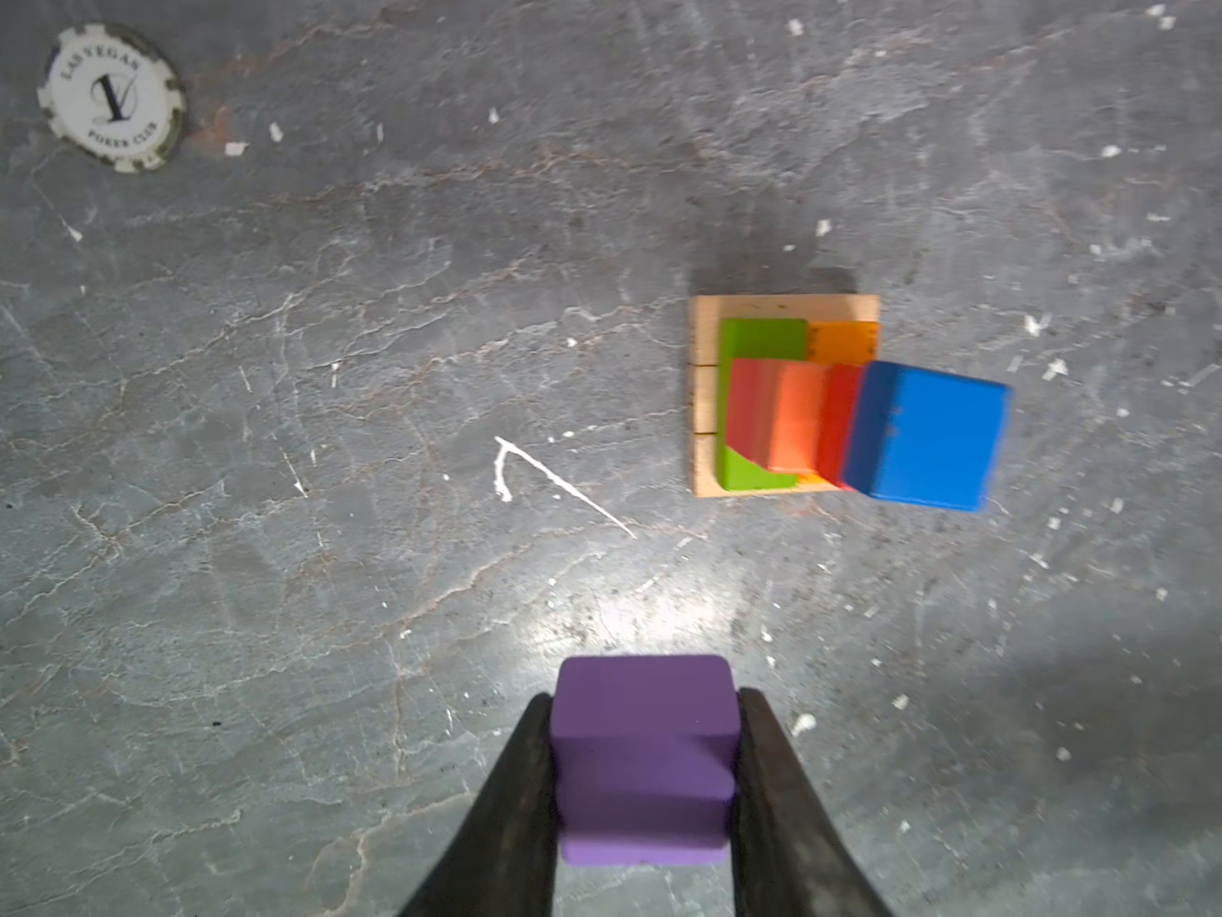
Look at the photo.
If this photo is mirrored horizontally, which side of the purple cube at (x=646, y=716) will the blue cube at (x=928, y=419) be on, right or left?
Left.
Which fits the blank to make this false, farther from or closer to: 'the purple cube at (x=646, y=716) is ___ the camera than the blue cube at (x=928, y=419)'?
Farther from.
After spinning the image a half circle, would the blue cube at (x=928, y=419) lie left or right of centre?
Left.
If your eyes travel up the frame, which of the green block at (x=769, y=339) or the purple cube at (x=646, y=716) is the final one they meet?
The green block.
Pushing a blind up over this picture from the bottom, which disappears first: the purple cube at (x=646, y=716) or the green block at (x=769, y=339)?
The purple cube.
